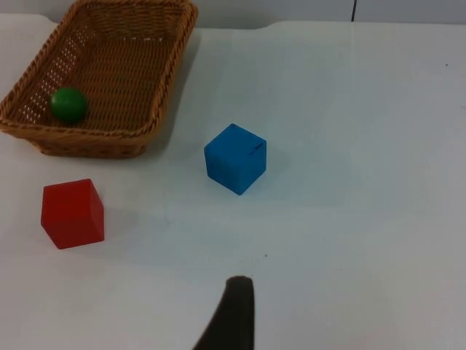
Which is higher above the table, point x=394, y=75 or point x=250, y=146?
point x=250, y=146

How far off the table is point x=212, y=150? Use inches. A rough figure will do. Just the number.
2

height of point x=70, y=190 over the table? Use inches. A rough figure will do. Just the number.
2

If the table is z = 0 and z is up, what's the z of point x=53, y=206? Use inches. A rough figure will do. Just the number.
2

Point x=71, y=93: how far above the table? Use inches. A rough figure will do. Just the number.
2

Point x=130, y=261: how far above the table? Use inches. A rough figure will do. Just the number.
0

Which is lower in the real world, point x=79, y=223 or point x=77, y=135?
point x=79, y=223

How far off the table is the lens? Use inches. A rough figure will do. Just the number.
15

